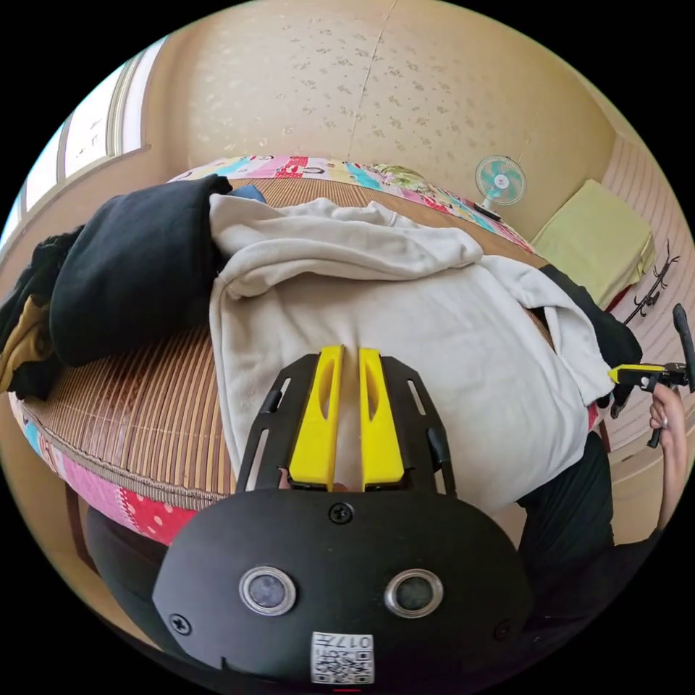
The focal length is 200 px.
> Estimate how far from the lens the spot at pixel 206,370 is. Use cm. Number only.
15.0
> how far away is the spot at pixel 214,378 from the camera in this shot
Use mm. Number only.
148
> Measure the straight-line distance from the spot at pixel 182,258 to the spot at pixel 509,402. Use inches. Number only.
13.9
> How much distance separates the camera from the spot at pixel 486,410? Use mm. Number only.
176
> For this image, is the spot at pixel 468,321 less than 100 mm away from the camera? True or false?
false
